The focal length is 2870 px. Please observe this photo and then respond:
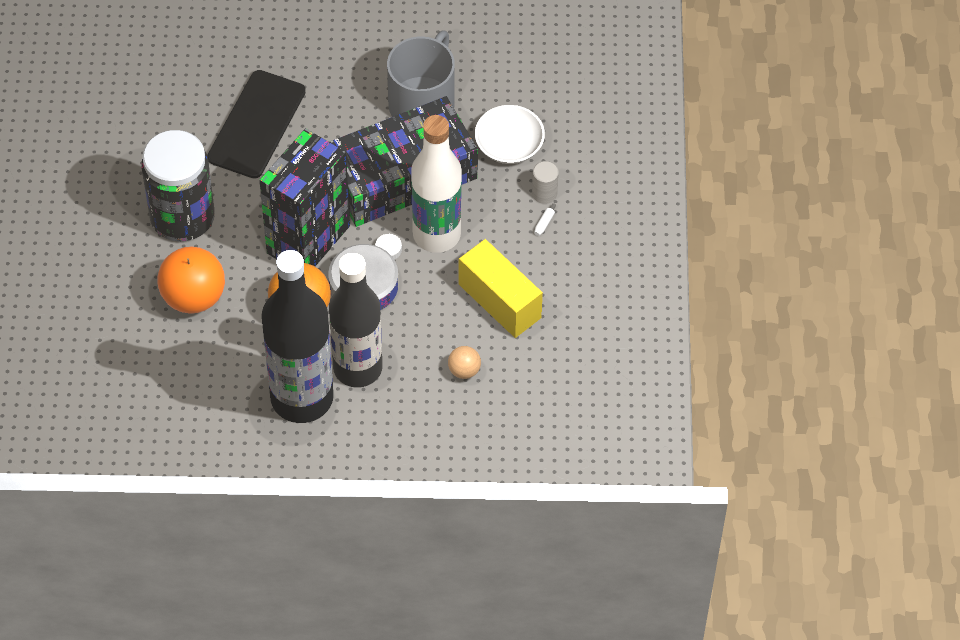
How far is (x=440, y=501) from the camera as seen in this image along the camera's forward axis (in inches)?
119.66

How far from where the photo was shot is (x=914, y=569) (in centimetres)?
428.6

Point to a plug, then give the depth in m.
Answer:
(544,220), 3.558 m

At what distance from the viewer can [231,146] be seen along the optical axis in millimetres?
3616

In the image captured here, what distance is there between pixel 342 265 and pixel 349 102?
45.5 cm

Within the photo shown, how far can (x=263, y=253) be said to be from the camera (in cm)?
354.3

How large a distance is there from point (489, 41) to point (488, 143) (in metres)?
0.164

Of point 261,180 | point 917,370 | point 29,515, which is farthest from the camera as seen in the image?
point 917,370

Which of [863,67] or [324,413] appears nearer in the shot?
[324,413]

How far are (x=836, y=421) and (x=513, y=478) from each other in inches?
45.34

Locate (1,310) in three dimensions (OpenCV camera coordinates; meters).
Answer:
(-0.584, -0.012, 3.497)

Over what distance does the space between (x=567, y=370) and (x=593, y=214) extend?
22.8 cm

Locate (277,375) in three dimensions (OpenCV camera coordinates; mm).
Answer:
(-236, 65, 3338)

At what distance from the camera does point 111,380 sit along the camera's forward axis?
11.312ft

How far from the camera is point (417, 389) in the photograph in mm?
3445

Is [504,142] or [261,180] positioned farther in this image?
[504,142]

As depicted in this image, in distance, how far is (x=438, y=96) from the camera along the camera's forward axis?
3.587 meters

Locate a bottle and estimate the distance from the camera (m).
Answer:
(436, 190), 3.428 m

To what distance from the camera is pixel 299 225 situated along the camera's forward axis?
11.249 feet
